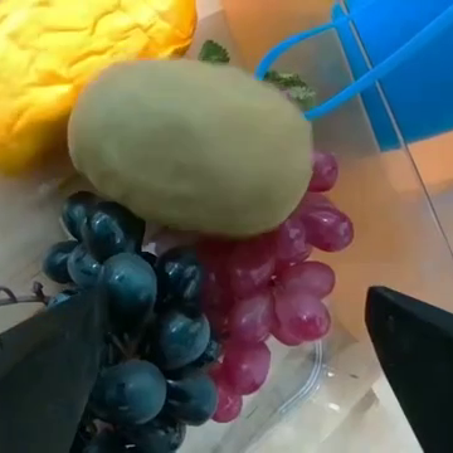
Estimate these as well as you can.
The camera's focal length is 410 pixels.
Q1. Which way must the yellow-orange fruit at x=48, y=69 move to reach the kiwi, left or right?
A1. Right.

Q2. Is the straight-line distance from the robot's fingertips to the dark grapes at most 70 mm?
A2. Yes.

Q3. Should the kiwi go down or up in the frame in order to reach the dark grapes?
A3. Down.

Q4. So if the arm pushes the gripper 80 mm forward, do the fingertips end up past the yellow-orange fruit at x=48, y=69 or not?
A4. Yes.

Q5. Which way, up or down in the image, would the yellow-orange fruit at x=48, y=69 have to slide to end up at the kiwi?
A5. Down.

